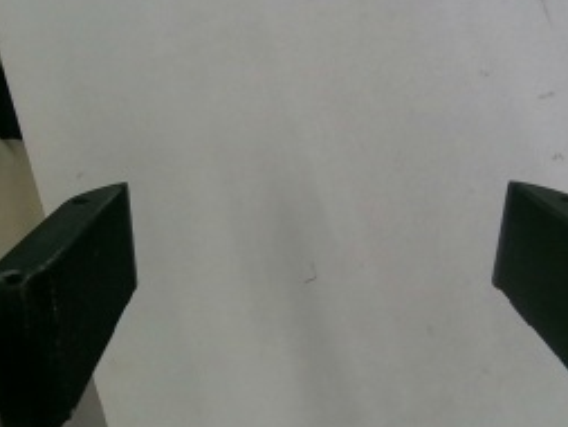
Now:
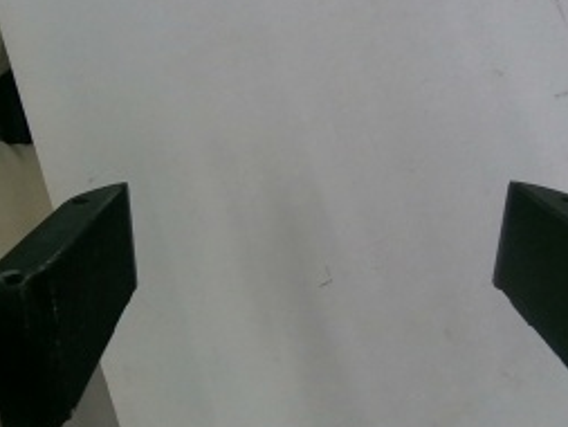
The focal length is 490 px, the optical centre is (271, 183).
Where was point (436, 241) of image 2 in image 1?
[421, 239]
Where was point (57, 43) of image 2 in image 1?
[48, 39]
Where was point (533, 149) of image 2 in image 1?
[517, 148]
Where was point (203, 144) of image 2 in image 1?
[192, 141]
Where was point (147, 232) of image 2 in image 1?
[135, 227]
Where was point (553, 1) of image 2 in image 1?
[539, 2]
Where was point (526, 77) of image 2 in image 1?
[512, 77]
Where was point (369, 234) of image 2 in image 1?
[355, 231]
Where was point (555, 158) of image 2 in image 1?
[539, 158]
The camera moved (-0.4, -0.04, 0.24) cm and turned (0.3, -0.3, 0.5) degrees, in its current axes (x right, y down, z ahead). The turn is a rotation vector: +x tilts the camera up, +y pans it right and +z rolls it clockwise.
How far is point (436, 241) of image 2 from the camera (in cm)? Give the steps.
Match in image 1: (421, 239)
Lens distortion: small
Without the rotation = (421, 239) rotated by (-0.3, 0.3, -0.5) degrees = (424, 240)
Disparity in x = 424 − 436 = -12 px
Pixels from centre = 424 − 271 = 153 px
Depth = (focal length × move right − pixels from centre × move ahead) ÷ disparity = (490 × (-0.4) − 153 × 0.24) ÷ (-12) = (-196 − 36.72) ÷ (-12) = -232.72 ÷ (-12) = 19.4 cm
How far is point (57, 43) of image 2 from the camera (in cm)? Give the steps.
Match in image 1: (48, 39)
Lens distortion: small
Without the rotation = (48, 39) rotated by (-0.3, 0.3, -0.5) degrees = (50, 44)
Disparity in x = 50 − 57 = -7 px, too small to triangulate
Depth by eye ≈ 21.5 cm
